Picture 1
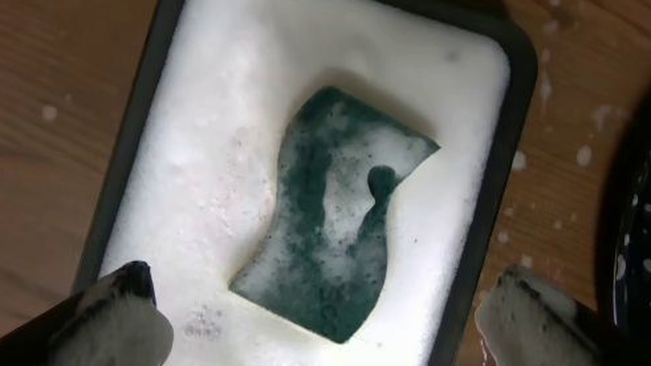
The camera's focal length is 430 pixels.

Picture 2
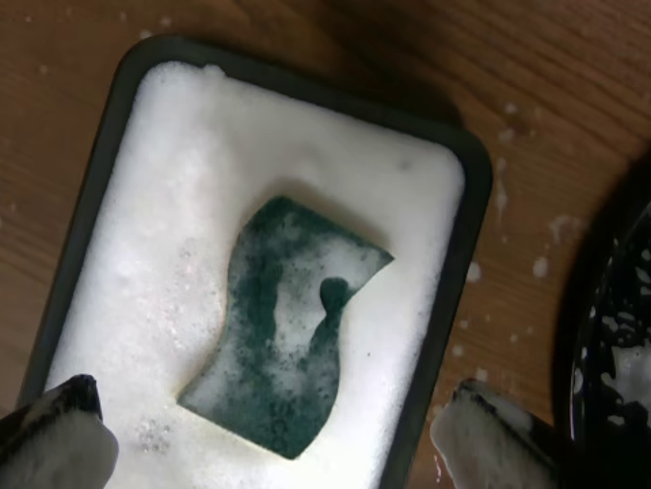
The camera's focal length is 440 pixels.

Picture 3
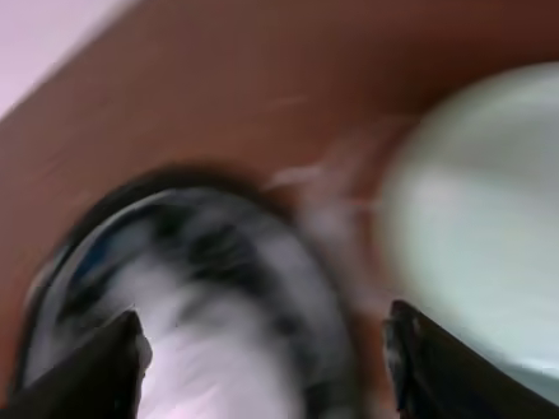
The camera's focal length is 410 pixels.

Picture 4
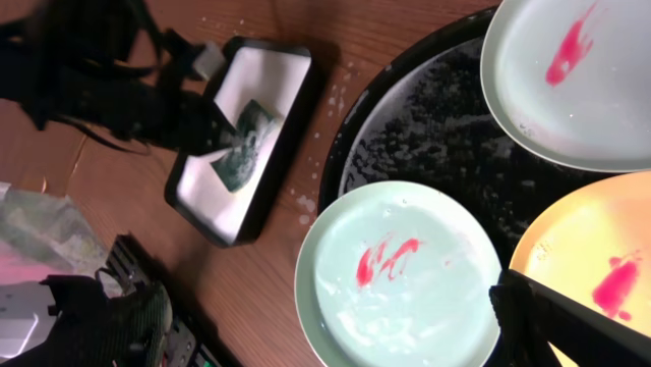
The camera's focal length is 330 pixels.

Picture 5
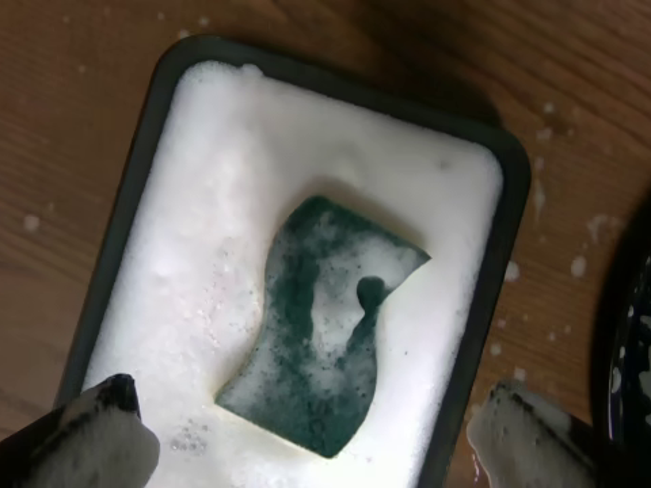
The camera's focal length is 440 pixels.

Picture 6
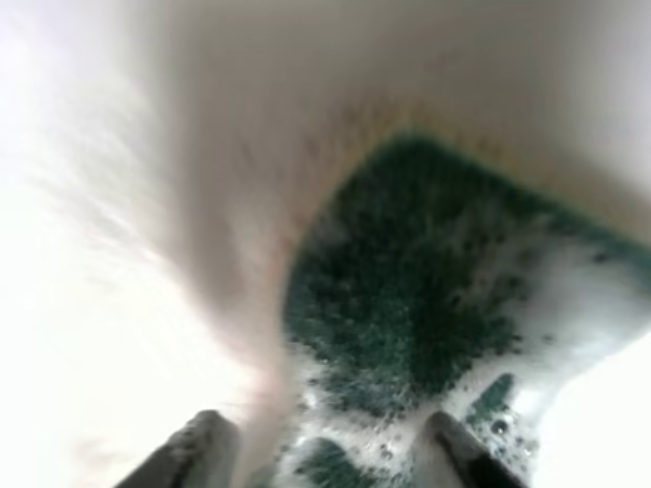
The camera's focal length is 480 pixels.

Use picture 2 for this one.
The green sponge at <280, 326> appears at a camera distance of 214 millimetres.
